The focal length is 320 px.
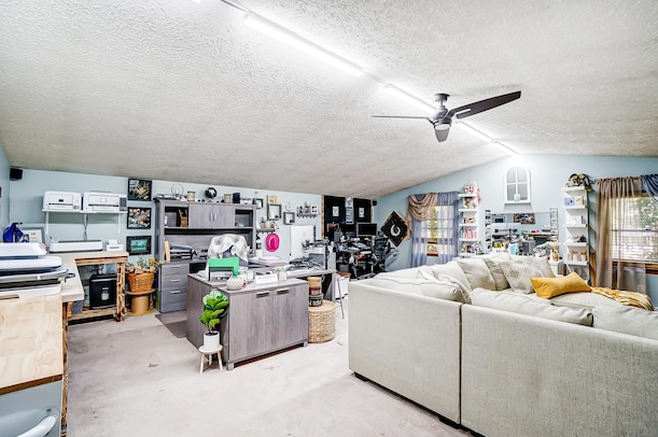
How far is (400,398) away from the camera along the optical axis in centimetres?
250

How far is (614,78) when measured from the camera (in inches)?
110

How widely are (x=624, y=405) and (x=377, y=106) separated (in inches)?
131

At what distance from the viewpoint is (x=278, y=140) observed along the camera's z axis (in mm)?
4490

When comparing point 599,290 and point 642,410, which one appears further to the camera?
point 599,290

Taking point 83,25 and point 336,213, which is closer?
point 83,25

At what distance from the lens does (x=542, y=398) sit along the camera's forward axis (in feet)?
5.76

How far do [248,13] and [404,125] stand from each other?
2854 mm

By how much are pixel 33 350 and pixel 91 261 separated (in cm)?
364

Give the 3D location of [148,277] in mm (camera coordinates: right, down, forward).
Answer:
(-2732, 883, 4791)

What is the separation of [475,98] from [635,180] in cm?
400

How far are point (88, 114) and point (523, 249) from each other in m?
7.59

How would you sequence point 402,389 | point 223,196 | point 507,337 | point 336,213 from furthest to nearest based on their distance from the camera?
1. point 336,213
2. point 223,196
3. point 402,389
4. point 507,337

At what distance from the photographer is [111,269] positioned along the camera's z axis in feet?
16.3

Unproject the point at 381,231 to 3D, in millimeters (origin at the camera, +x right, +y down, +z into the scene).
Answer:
(1488, 376, 9054)

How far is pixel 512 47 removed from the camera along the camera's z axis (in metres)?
2.45

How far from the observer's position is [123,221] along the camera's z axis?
5.09 m

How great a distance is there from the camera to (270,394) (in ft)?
8.34

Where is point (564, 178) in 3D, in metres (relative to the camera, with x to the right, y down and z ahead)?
(4.55, -0.78, 6.21)

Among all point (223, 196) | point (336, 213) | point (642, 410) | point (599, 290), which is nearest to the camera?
point (642, 410)

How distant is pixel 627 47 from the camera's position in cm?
233

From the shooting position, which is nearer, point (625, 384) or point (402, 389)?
point (625, 384)

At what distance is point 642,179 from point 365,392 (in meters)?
5.87
